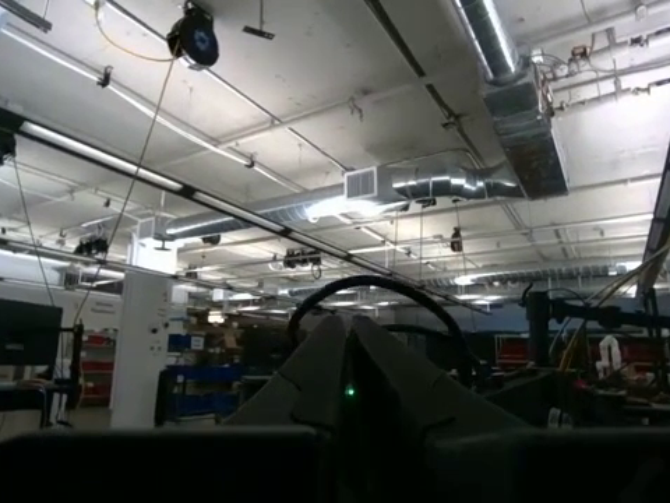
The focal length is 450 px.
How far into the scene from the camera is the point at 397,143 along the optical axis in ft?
11.253

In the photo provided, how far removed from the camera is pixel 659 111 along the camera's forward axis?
2905 mm

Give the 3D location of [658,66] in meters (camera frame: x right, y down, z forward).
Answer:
(1.763, -1.012, 2.576)

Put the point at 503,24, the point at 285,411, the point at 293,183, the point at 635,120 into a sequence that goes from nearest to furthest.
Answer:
the point at 285,411, the point at 503,24, the point at 635,120, the point at 293,183

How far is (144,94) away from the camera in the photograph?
2838 mm

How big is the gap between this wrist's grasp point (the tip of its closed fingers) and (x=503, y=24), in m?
2.302

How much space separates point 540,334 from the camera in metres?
1.078

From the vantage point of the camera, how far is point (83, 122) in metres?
3.067

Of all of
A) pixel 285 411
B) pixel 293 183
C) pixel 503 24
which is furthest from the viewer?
pixel 293 183

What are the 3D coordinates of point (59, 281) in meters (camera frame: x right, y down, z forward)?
(-2.947, 0.320, 4.632)

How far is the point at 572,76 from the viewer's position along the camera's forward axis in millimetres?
2619

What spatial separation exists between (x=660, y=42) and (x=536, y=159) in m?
0.817

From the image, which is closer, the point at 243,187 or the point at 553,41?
the point at 553,41

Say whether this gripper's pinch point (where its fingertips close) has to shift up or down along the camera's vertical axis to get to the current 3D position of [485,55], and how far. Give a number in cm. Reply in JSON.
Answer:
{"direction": "up", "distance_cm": 94.5}

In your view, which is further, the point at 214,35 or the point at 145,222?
the point at 145,222

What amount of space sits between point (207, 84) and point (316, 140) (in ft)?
3.023

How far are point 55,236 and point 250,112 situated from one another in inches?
121.36

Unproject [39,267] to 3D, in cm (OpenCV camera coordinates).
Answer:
(-311.5, 16.9, 455.7)

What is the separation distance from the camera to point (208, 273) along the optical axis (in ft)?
16.833

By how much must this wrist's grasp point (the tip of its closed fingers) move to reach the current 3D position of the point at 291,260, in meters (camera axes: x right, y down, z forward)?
(-0.501, 0.081, 4.931)

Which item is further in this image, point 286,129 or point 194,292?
point 194,292

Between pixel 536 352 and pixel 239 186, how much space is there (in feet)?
10.987

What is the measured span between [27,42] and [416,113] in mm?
2369

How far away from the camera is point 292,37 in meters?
2.452

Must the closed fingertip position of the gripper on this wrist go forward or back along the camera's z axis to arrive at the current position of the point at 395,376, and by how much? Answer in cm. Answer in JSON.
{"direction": "back", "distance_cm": 3.6}

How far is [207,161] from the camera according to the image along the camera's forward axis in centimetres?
363.9

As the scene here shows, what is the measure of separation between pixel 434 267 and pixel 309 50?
10.399ft
